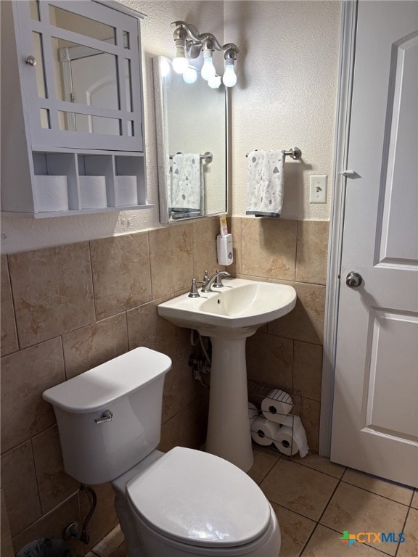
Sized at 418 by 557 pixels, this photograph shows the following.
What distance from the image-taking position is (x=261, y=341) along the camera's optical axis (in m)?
2.14

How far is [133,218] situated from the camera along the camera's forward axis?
1.58 metres

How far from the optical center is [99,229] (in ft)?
4.72

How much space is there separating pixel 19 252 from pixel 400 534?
1.75 metres

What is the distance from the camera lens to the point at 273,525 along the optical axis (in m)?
1.17

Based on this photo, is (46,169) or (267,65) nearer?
(46,169)

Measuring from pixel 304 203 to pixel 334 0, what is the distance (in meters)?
0.79

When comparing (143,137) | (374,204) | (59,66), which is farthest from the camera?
(374,204)

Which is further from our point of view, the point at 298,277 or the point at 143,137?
the point at 298,277

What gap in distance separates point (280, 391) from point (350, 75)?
1.47 meters

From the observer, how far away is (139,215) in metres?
1.61

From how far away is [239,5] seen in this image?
184 centimetres

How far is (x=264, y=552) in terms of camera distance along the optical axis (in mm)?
1113

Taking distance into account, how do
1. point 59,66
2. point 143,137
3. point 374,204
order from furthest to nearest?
1. point 374,204
2. point 143,137
3. point 59,66

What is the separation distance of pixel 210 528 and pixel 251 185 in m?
1.37

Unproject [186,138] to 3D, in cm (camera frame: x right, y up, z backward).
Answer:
(-10, 60, -178)

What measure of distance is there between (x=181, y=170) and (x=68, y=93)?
67cm

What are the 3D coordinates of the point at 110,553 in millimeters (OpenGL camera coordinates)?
(-370, -1032, -1546)

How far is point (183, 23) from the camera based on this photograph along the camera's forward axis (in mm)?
1592

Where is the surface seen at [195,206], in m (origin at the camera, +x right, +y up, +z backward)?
(-0.06, 0.33, -1.86)

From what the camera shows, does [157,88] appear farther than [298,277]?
No

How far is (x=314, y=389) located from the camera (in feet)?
6.62

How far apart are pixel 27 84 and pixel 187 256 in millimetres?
1003
